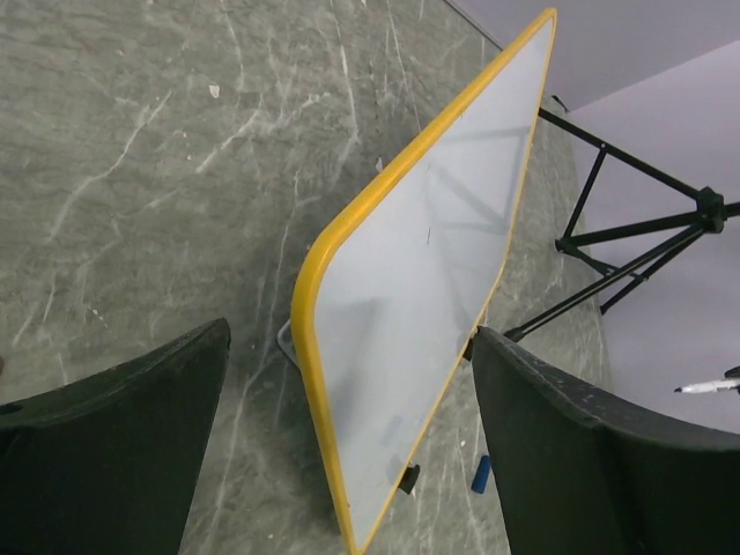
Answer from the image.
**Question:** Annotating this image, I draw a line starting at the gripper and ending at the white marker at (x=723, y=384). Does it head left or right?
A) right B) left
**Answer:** A) right

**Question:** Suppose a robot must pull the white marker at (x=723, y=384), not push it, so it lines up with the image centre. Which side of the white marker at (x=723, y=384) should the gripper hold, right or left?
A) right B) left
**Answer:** B) left

